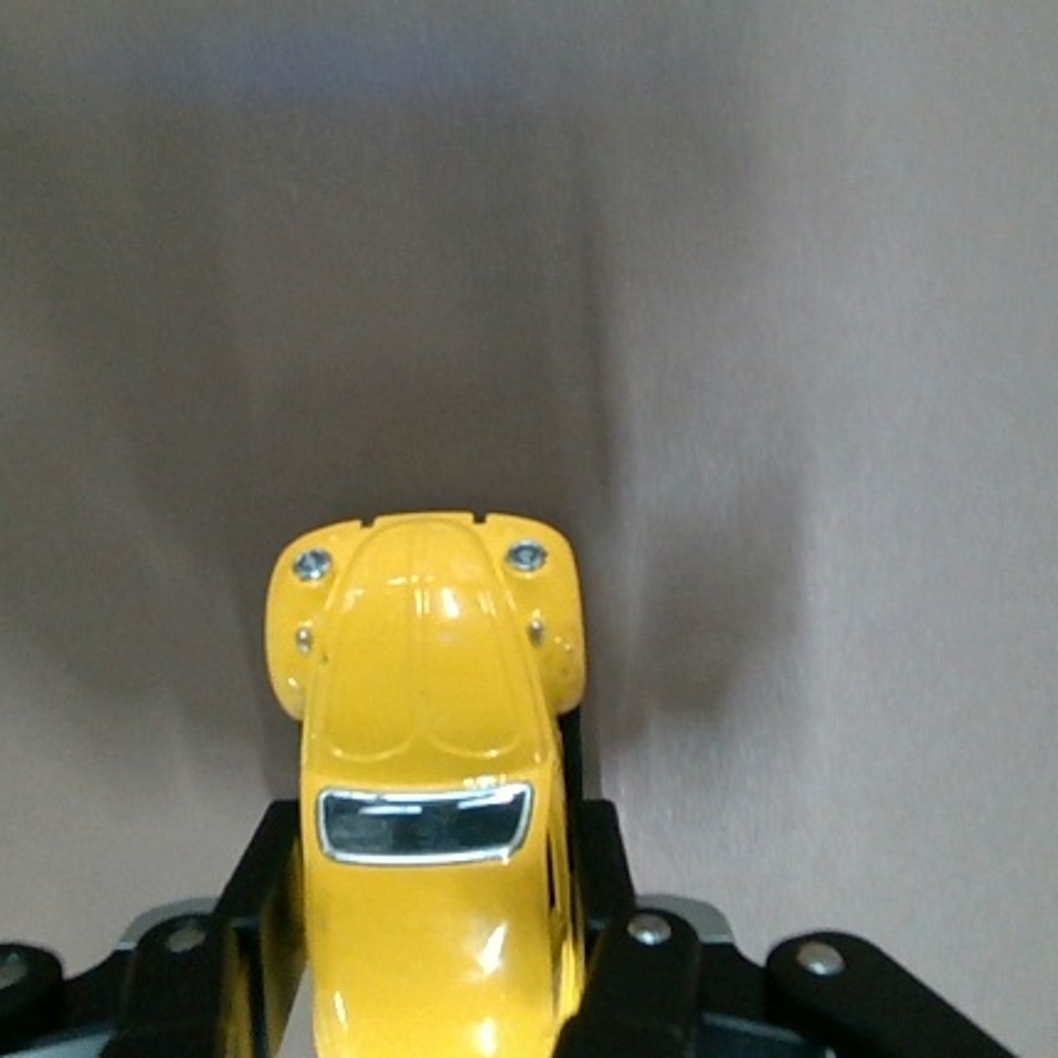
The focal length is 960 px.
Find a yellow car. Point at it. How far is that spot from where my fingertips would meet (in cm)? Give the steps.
Where the fingertips would meet: at (443, 844), depth ≈ 16.4 cm
Yellow car: at (420, 630), depth ≈ 12.7 cm
Forward = object depth − fingertip depth = 12.7 − 16.4 = -3.7 cm
Right of the fingertips ≈ -0.1 cm
Down from the fingertips ≈ -4.2 cm
Straight-line distance = √(forward² + right² + down²) = √((-3.7)² + (-0.1)² + (-4.2)²) = 5.6 cm
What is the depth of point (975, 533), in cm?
14.7
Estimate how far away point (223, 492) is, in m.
0.15
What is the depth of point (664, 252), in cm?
14.0
